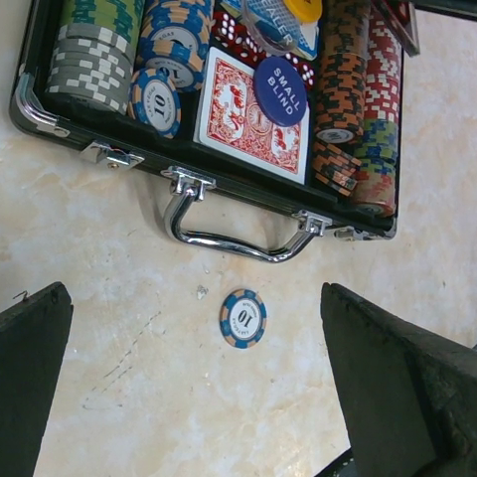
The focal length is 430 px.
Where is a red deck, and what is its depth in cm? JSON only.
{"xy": [253, 109], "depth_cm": 27.4}
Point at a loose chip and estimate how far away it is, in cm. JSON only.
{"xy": [241, 317], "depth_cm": 29.2}
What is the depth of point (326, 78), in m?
0.315
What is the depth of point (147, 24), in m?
0.231
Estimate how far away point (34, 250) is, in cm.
22.1
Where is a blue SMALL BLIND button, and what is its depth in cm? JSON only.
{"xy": [279, 89], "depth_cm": 28.5}
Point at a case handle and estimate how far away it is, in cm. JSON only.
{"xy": [231, 243], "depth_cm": 28.3}
